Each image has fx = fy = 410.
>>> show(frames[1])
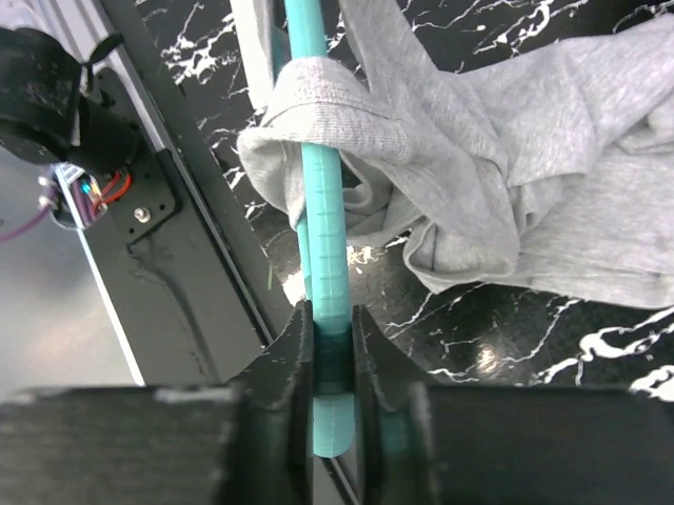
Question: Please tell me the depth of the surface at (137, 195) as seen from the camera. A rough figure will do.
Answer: 402 mm

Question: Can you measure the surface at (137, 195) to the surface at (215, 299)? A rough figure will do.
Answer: 136 mm

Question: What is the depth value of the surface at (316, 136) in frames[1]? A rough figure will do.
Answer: 112 mm

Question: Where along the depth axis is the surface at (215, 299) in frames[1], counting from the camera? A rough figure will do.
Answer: 368 mm

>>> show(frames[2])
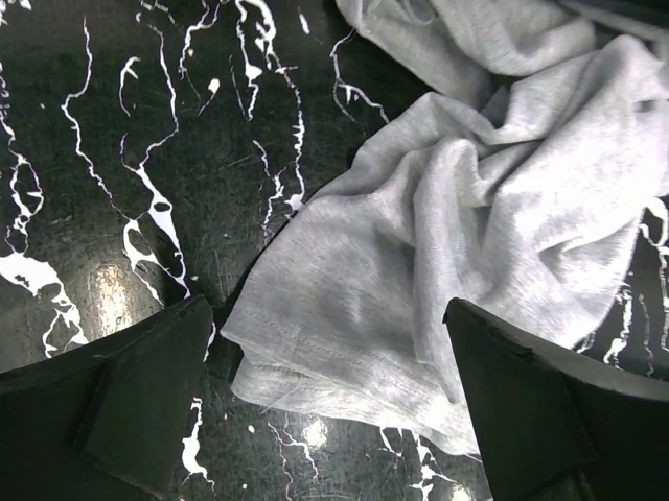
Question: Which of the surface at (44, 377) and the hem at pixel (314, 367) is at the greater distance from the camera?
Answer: the hem at pixel (314, 367)

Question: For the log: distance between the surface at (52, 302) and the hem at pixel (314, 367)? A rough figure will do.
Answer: 122 mm

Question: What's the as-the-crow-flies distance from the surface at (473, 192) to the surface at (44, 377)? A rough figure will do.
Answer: 187 mm

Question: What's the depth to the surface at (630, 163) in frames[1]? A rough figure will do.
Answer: 279 mm

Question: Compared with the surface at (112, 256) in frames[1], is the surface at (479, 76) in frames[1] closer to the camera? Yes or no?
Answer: yes

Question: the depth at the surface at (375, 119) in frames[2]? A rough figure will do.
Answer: 227 mm

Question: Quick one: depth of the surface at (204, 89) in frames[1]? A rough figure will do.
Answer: 412 mm

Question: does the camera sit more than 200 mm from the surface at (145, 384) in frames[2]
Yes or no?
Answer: no

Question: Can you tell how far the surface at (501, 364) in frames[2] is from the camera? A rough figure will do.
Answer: 103 mm

